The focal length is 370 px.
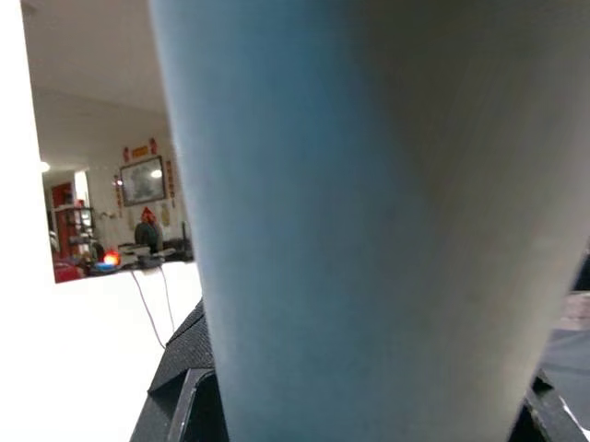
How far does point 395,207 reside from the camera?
42 millimetres

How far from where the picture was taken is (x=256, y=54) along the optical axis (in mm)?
40

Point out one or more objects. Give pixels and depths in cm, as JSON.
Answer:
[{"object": "leg", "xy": [369, 221], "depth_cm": 4.3}]

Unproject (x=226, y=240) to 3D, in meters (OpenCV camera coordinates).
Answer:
(-0.009, 0.003, 0.050)

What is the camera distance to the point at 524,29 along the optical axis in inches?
1.42

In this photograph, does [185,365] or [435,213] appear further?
[185,365]

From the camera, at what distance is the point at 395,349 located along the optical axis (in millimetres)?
49

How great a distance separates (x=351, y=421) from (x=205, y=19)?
0.057 meters

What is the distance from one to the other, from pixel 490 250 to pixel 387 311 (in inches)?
0.57

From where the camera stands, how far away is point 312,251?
4.6cm

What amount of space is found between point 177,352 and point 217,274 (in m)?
0.029

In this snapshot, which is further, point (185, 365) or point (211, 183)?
point (185, 365)

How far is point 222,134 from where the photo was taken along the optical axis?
4.5 cm

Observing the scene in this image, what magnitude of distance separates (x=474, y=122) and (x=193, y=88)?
32 mm

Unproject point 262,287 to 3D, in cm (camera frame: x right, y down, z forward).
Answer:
(-0.4, 0.9, 5.0)

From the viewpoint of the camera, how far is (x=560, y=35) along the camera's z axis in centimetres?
3.7

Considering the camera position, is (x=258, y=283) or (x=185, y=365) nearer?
(x=258, y=283)

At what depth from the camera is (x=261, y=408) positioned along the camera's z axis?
59 mm
